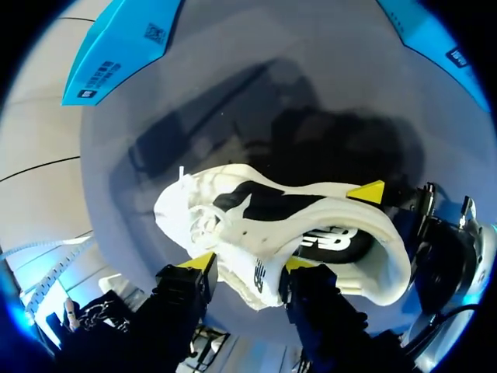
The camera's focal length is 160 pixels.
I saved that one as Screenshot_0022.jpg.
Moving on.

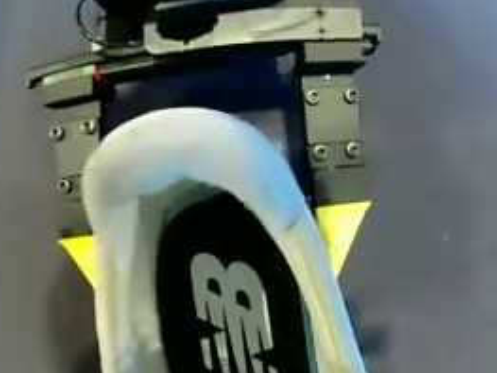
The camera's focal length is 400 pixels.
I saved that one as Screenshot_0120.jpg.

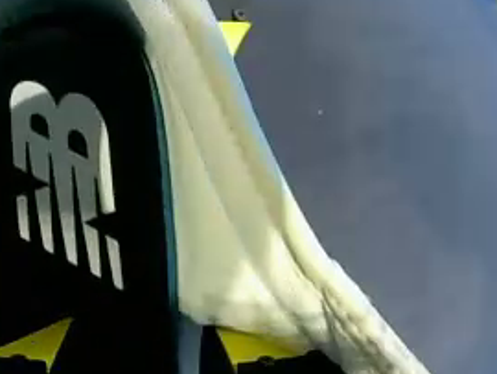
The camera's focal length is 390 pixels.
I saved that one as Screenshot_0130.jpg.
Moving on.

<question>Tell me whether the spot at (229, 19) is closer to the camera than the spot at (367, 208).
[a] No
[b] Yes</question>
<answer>[b] Yes</answer>
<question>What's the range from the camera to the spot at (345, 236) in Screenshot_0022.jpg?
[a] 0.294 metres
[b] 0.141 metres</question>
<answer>[b] 0.141 metres</answer>
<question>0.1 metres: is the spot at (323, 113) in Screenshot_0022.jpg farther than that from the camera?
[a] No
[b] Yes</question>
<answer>[b] Yes</answer>
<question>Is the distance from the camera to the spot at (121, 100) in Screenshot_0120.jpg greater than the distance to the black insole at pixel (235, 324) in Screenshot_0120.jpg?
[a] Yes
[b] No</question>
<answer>[a] Yes</answer>
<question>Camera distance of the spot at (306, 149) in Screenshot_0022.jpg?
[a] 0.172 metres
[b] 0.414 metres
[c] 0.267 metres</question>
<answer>[a] 0.172 metres</answer>
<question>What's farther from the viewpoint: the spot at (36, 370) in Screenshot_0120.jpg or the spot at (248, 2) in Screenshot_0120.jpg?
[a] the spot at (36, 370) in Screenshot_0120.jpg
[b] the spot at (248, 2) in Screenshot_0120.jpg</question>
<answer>[a] the spot at (36, 370) in Screenshot_0120.jpg</answer>
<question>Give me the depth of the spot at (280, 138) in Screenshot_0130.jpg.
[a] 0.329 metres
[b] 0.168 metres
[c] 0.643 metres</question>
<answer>[b] 0.168 metres</answer>
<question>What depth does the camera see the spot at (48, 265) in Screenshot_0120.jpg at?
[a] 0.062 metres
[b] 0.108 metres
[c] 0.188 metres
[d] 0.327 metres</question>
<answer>[c] 0.188 metres</answer>
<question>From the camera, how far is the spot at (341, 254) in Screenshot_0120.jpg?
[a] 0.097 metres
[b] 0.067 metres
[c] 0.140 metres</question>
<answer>[c] 0.140 metres</answer>
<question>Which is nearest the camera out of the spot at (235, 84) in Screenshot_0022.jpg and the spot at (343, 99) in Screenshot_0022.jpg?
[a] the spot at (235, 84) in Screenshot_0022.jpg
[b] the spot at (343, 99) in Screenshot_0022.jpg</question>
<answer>[b] the spot at (343, 99) in Screenshot_0022.jpg</answer>
